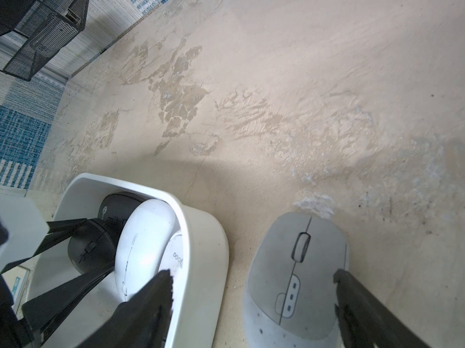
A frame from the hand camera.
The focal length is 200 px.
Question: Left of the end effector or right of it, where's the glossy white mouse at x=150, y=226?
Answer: left

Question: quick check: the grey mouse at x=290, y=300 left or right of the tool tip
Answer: right

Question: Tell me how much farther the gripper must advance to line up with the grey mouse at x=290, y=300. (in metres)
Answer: about 0.011 m

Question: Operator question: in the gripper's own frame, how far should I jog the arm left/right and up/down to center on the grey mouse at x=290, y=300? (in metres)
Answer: right by 0.022 m, down by 0.029 m

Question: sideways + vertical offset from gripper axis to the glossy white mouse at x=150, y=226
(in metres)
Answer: left by 0.107 m, down by 0.049 m

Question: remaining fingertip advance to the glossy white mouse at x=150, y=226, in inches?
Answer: about 3.7 in

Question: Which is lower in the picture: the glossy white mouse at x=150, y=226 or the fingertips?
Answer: the fingertips

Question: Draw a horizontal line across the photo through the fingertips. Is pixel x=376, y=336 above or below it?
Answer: below

